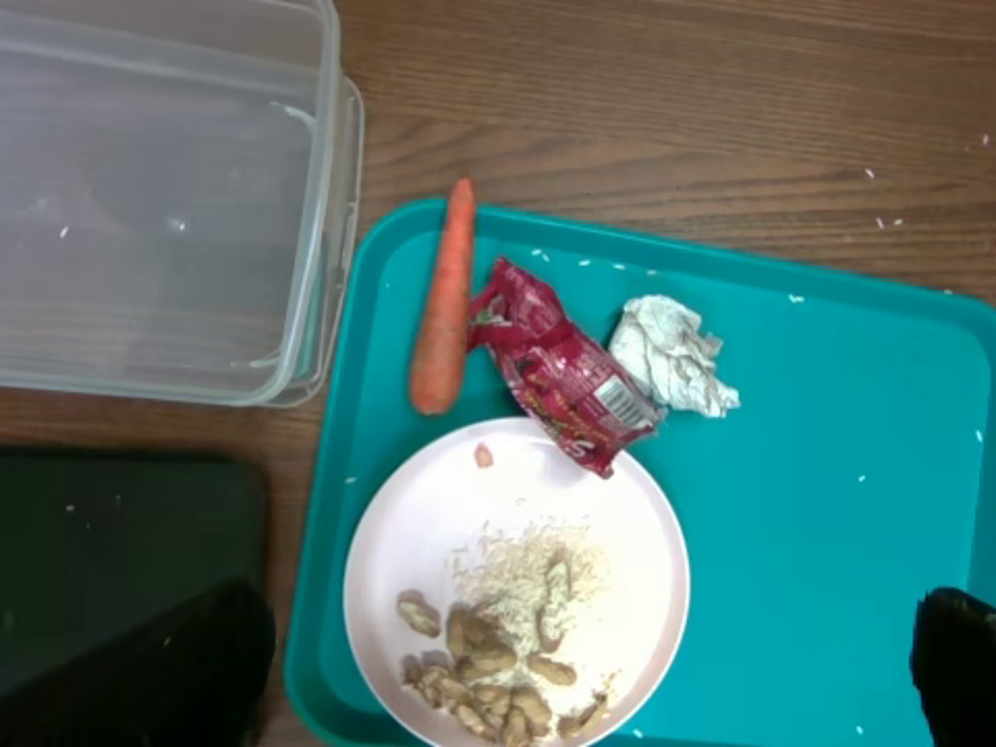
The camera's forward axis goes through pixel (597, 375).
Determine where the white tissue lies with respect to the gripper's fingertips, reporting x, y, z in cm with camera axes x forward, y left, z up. [26.9, -3.7, 4.8]
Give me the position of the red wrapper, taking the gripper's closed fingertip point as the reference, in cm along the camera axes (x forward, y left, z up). [28.0, 1.1, 2.7]
